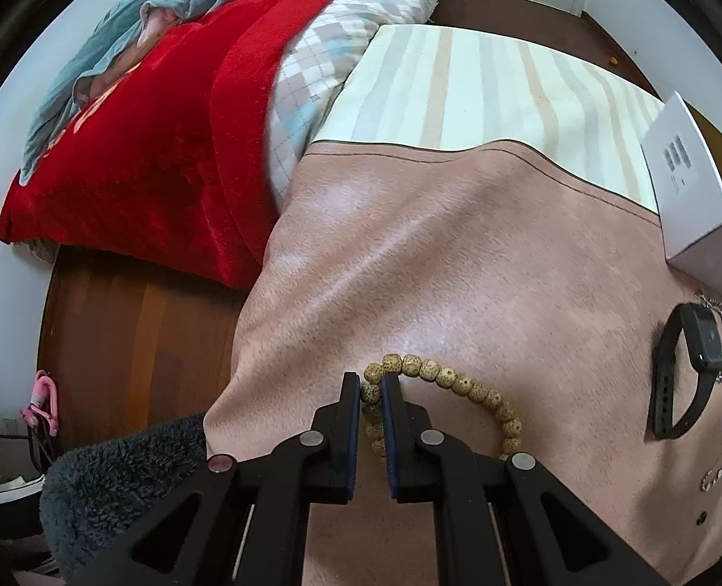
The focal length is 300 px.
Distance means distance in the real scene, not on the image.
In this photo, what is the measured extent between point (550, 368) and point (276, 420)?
0.137 metres

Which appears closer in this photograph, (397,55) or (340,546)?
(340,546)

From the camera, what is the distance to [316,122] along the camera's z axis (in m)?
0.182

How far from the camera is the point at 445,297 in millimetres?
135

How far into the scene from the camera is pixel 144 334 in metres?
0.685

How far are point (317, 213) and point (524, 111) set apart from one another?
0.168m

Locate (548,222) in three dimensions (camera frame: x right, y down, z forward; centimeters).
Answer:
(10.2, -4.0, 13.6)

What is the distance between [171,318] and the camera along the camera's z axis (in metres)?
0.680

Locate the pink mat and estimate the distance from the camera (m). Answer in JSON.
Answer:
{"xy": [463, 274], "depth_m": 0.135}

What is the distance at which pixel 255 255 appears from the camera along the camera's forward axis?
11.14 inches

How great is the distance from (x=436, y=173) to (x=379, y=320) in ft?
0.293

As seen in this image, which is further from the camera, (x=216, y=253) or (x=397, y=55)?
(x=216, y=253)

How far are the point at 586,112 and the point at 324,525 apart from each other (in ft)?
1.061

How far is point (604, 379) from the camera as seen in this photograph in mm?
110

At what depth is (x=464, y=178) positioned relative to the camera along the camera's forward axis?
0.143 m

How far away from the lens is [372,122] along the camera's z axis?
0.576ft

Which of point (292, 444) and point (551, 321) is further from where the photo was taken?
point (551, 321)

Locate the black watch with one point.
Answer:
(684, 367)

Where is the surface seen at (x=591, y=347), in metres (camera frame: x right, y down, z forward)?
(0.118, 0.027, 0.116)
